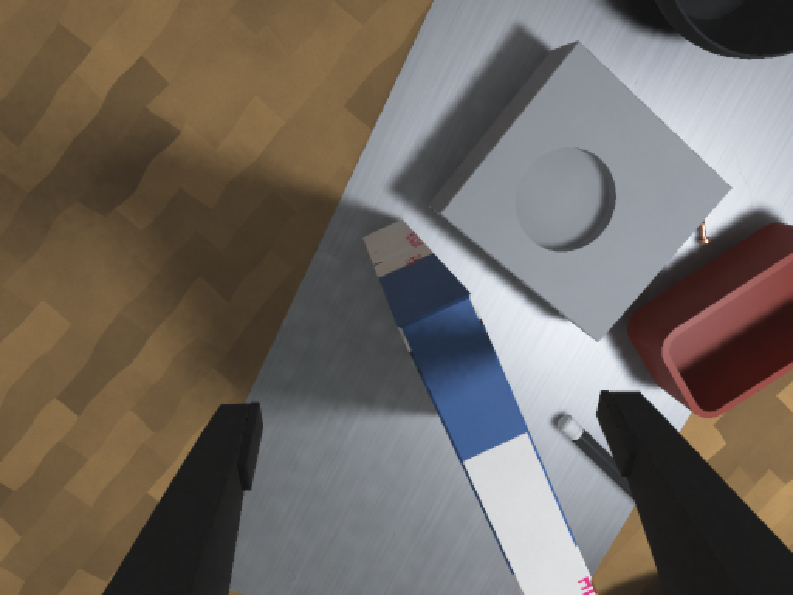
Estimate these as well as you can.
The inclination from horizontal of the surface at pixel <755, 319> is 0 deg.
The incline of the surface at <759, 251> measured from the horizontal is 90 deg.
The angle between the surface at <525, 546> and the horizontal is 0 deg.
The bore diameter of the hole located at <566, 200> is 1.8 in.
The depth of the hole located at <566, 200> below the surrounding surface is 0.3 in.
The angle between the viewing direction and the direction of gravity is 15 deg.
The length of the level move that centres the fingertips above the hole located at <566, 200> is 3.5 in.
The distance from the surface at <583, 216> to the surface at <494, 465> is 6.1 in.
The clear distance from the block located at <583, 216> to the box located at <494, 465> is 0.5 in.
